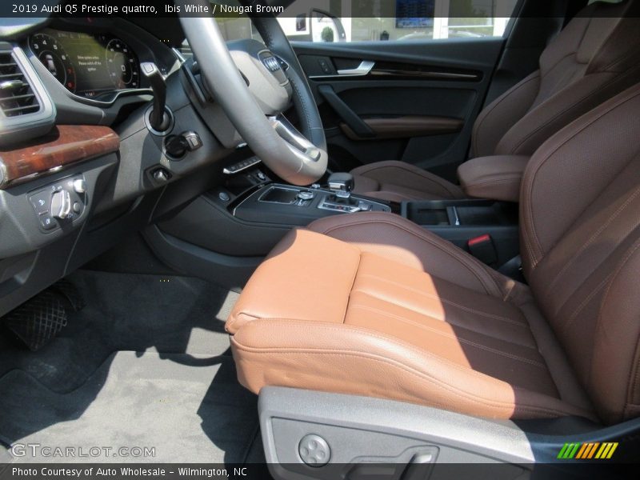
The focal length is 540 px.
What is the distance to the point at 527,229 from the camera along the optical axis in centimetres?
125

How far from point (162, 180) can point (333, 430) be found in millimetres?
701

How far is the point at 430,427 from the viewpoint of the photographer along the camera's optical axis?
817 mm

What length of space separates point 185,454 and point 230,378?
276 mm

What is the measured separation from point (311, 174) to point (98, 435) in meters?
0.89

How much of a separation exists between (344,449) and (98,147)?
0.72 m

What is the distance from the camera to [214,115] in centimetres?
120

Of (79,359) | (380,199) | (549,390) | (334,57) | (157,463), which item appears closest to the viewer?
(549,390)

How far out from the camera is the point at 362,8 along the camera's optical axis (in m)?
2.70

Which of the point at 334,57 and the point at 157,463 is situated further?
the point at 334,57

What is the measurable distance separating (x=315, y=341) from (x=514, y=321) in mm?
566

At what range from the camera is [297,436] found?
2.87 feet

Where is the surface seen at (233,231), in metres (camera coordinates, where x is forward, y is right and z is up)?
(1.60, -0.26, 0.02)

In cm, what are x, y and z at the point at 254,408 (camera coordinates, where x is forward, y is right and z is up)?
(148, -18, -46)

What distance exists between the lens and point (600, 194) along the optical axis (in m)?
1.13

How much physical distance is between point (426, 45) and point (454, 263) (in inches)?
64.1

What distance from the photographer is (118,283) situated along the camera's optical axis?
1611 mm

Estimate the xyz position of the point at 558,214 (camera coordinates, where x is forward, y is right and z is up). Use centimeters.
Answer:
(120, 53, 6)

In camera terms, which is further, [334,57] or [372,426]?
[334,57]

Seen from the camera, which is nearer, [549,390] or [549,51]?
[549,390]

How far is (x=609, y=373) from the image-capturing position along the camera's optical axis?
32.2 inches

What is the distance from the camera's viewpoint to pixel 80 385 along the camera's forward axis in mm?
1533

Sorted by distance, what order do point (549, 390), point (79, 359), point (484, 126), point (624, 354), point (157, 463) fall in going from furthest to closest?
point (484, 126) > point (79, 359) > point (157, 463) > point (549, 390) > point (624, 354)
